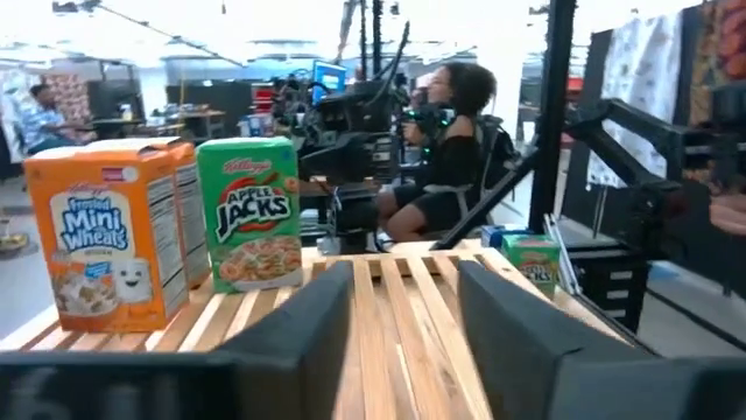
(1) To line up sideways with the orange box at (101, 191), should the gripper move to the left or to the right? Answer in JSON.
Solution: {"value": "left"}
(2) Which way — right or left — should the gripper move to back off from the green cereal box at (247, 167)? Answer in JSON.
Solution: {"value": "right"}
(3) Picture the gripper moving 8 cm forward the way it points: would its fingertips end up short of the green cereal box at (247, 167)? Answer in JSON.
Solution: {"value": true}
